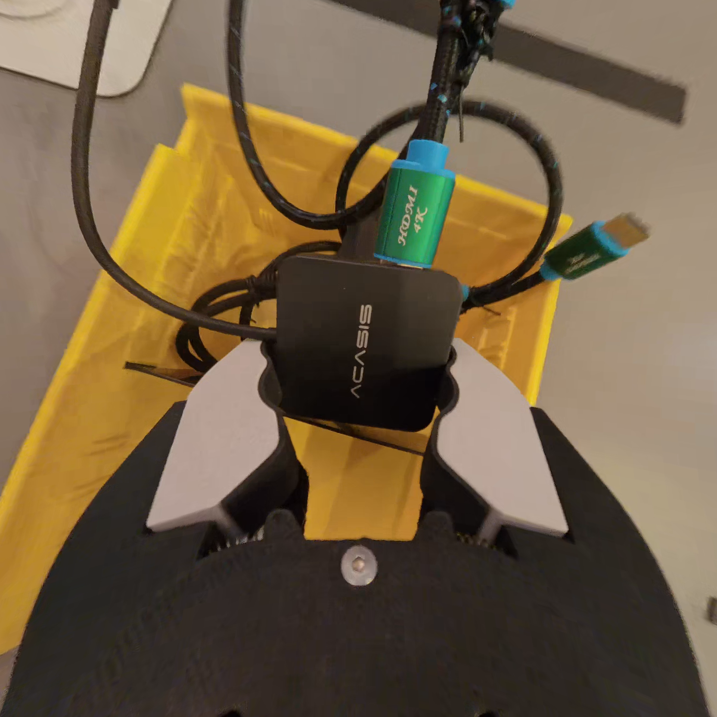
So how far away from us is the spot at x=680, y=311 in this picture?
The camera is separated from the spot at x=680, y=311 by 10.8 inches.
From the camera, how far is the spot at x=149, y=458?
The spot at x=149, y=458 has a depth from the camera of 2.8 inches.
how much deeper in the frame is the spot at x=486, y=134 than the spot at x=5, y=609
The spot at x=486, y=134 is farther from the camera than the spot at x=5, y=609 by 5.6 inches.
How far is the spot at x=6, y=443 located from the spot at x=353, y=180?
Measured point to point, the spot at x=6, y=443 and the spot at x=353, y=180 are 12.0 inches apart.
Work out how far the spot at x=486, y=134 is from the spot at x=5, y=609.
The distance of the spot at x=486, y=134 from the spot at x=5, y=609 is about 17.7 inches.
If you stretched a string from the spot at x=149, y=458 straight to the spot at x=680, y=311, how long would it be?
The distance from the spot at x=149, y=458 to the spot at x=680, y=311 is 15.9 inches.
